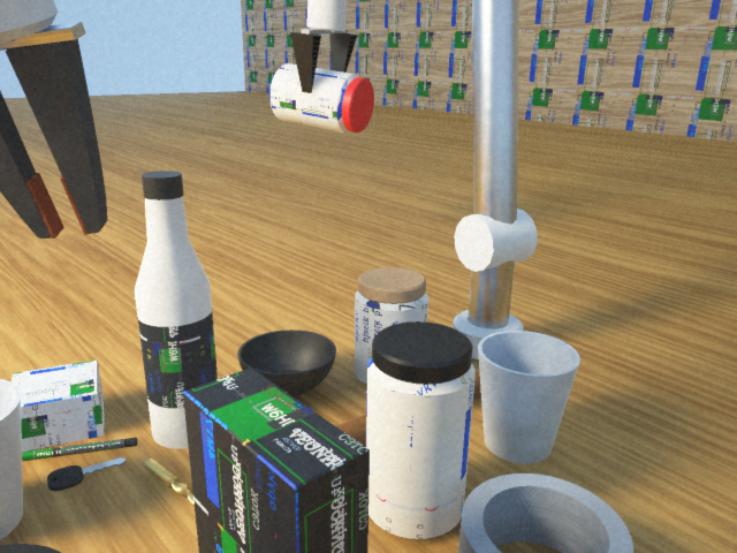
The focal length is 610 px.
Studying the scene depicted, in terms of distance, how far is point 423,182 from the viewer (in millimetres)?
1636

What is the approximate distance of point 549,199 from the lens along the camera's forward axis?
1463mm

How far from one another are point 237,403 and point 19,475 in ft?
0.82

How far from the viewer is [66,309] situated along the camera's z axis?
0.80 m

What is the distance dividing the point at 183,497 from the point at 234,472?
23.3 cm

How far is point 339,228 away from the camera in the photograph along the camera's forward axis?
119.3cm

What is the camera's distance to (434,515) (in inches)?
16.52

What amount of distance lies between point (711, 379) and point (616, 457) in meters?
0.21

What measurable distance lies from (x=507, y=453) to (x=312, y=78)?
1.956ft

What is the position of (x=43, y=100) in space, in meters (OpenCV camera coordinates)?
(-0.164, -0.088, 0.308)

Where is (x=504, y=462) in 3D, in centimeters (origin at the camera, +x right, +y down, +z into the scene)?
(11.5, 15.7, 51.5)

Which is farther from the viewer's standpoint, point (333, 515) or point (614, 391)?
point (614, 391)

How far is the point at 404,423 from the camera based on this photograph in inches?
15.55

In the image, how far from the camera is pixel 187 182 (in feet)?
5.21

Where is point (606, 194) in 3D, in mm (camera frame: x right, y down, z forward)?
(596, -207, 1535)

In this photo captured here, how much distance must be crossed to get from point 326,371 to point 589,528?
280 mm

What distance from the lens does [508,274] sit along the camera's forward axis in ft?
2.18

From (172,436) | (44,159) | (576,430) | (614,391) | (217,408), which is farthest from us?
(44,159)

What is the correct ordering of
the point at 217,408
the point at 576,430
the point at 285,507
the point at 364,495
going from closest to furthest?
the point at 285,507 → the point at 364,495 → the point at 217,408 → the point at 576,430

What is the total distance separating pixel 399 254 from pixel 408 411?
66.9cm

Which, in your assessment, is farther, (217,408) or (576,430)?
(576,430)

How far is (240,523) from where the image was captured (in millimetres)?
275

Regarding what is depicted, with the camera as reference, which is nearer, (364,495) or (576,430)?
(364,495)
